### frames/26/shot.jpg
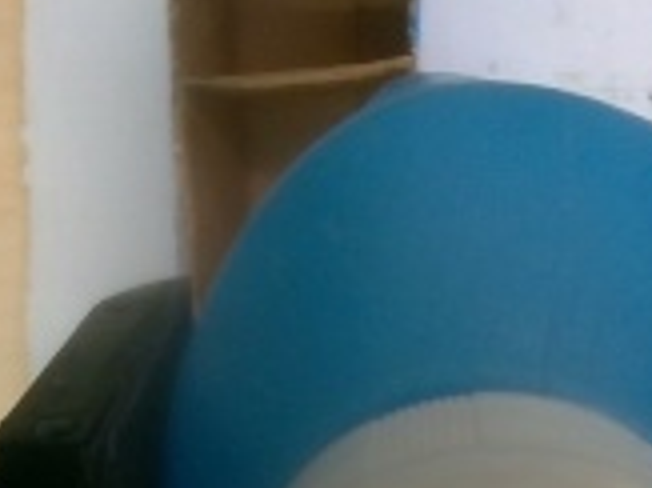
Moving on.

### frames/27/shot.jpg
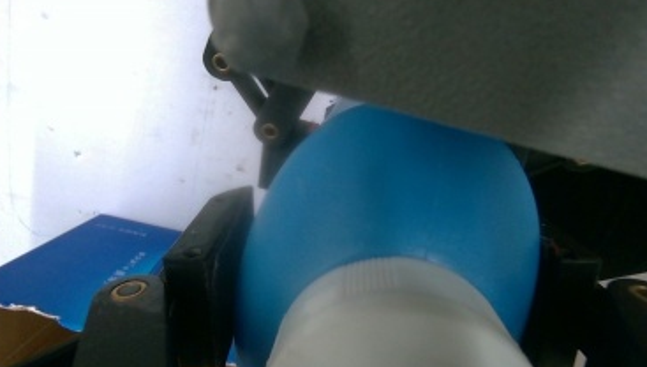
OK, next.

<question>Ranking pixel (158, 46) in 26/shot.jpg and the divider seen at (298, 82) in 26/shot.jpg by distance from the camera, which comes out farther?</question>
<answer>pixel (158, 46) in 26/shot.jpg</answer>
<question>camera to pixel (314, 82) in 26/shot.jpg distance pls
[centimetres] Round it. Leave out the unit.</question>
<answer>36</answer>
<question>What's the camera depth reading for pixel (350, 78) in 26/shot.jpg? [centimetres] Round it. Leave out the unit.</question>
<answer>35</answer>
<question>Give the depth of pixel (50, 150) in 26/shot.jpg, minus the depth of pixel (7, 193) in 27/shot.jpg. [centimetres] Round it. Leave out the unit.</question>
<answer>17</answer>
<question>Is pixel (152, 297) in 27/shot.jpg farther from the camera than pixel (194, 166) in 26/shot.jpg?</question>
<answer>nope</answer>
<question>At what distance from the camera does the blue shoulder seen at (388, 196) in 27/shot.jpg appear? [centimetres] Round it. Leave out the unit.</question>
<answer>7</answer>
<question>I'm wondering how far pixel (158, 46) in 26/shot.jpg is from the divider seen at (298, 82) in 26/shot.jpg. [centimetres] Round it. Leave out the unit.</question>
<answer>20</answer>
